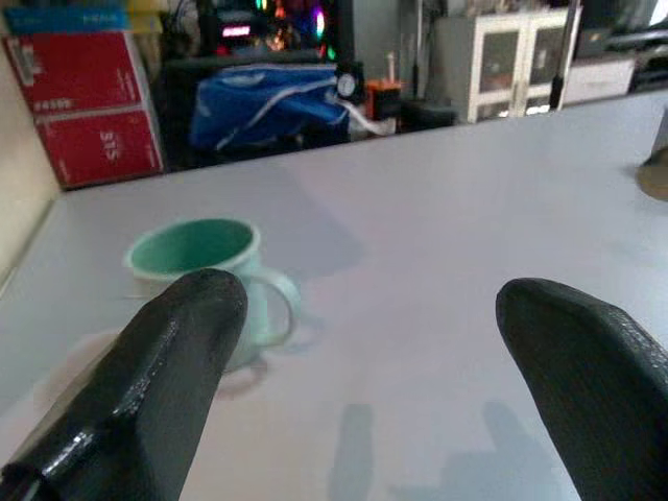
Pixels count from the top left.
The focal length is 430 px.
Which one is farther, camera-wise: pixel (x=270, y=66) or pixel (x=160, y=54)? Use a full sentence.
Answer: In this photo, of pixel (x=270, y=66) and pixel (x=160, y=54), the more distant one is pixel (x=160, y=54).
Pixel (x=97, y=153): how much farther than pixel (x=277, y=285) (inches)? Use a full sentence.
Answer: The distance from the camera to pixel (x=97, y=153) exceeds that to pixel (x=277, y=285) by 15.6 in.
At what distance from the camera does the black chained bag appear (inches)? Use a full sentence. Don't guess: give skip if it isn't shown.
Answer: skip
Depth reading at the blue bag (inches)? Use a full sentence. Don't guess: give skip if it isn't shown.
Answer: The depth at the blue bag is 29.1 in.
